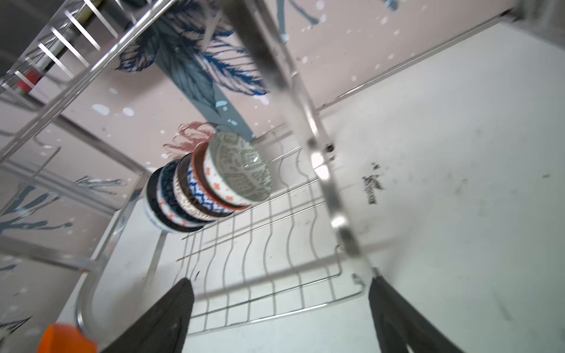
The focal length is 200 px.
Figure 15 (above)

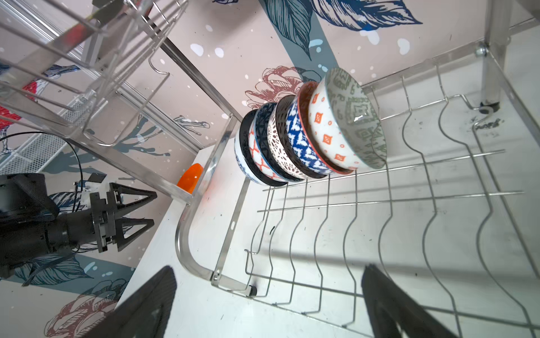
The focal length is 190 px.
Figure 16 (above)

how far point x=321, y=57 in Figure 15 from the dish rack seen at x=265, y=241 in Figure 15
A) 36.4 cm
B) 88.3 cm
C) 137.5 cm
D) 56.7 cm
A

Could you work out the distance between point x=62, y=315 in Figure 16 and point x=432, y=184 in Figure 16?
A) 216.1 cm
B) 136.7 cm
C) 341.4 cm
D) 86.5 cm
D

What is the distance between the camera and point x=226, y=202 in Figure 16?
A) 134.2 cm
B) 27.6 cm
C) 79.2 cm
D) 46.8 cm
D

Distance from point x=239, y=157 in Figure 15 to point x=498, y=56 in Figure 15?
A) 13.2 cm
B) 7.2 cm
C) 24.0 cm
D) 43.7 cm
D

